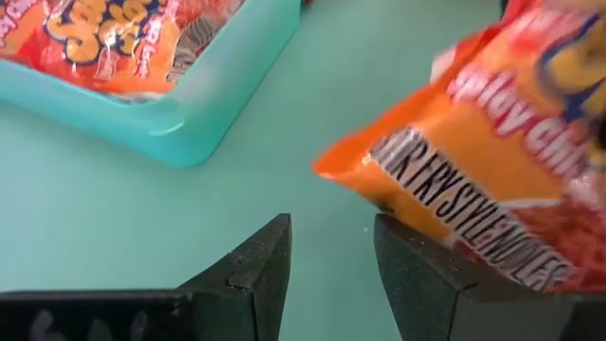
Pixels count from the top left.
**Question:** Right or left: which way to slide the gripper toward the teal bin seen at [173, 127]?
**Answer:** Left.

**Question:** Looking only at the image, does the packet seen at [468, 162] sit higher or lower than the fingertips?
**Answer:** Higher.

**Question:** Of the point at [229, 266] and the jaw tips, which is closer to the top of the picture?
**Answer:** The jaw tips.

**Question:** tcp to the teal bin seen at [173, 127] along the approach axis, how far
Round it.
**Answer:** 2 in.

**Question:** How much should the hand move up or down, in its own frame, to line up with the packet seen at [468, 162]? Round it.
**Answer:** 1 in up.

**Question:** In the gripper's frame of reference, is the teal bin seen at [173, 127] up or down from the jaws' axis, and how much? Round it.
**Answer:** 1 in up.

